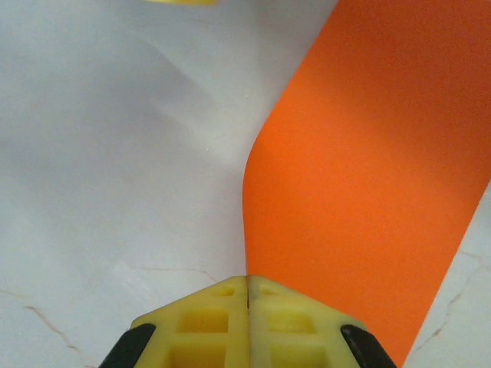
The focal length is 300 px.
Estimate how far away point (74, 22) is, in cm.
21.0
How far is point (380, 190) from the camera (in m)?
0.136
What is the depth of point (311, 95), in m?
0.155
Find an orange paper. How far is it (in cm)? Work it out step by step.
Pixel: (369, 169)
Edges: (277, 105), (478, 199)
Apparent size = sqrt((478 - 277)**2 + (199 - 105)**2) = 222 px
Real size ~ 10.1 cm
Depth = focal length * real size / apparent size = 300 * 10.1 / 222 = 13.6 cm
